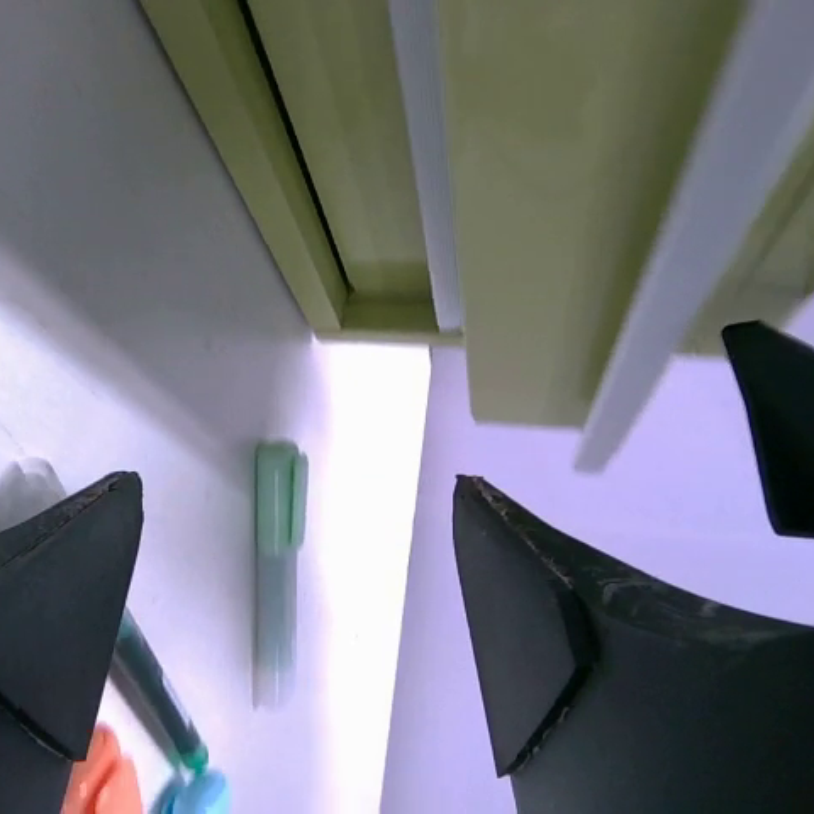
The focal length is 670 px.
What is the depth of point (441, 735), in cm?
73.8
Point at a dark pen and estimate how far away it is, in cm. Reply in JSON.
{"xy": [151, 689], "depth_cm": 19.1}
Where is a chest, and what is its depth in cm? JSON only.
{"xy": [535, 204], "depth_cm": 16.5}
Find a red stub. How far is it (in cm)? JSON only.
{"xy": [94, 779], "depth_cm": 15.1}
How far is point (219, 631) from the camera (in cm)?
24.6
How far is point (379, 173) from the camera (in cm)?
23.3
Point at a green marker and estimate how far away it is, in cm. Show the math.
Position in the image: (275, 567)
Edges: (255, 574), (296, 575)
Size in pixels = √((296 − 255)² + (575 − 574)²) = 41 px
True size ≈ 1.8 cm
Depth = focal length × true size / size in pixels = 670 × 1.8 / 41 = 29.4 cm
